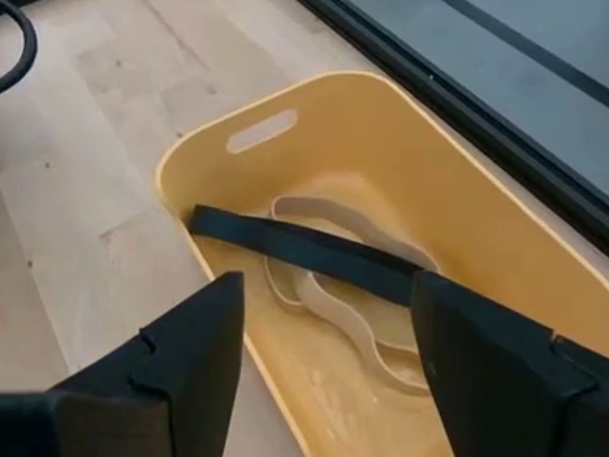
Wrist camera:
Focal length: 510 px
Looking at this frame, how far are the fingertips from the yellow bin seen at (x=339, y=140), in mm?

220 millimeters.

